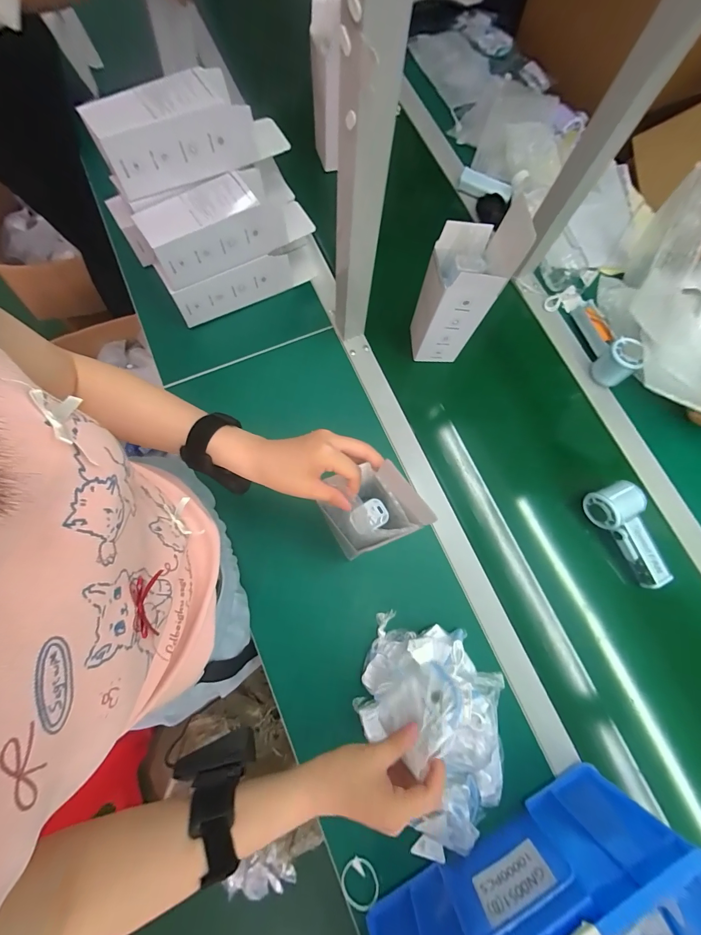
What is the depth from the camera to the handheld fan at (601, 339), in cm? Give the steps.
Opposite edges: (588, 300), (617, 386)
True size parallel to the image plane ~ 15.3 cm
Size in pixels = sqrt((617 - 588)**2 + (386 - 300)**2) = 91 px
Focal length ~ 360 px
Distance = focal length * true size / size in pixels = 360 * 15.3 / 91 = 60.5 cm
